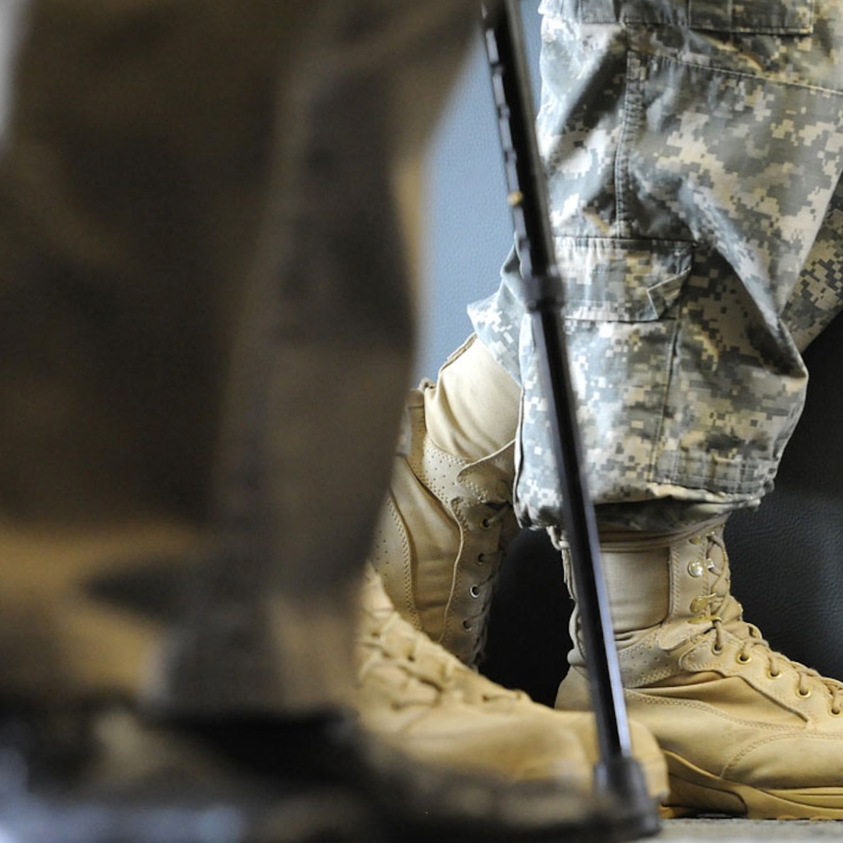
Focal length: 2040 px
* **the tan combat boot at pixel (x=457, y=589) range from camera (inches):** 62.8
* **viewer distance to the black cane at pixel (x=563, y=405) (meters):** 1.108
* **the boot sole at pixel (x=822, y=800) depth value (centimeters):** 149.5
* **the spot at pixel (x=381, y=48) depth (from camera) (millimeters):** 909
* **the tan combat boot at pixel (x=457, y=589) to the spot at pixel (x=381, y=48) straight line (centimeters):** 75.5
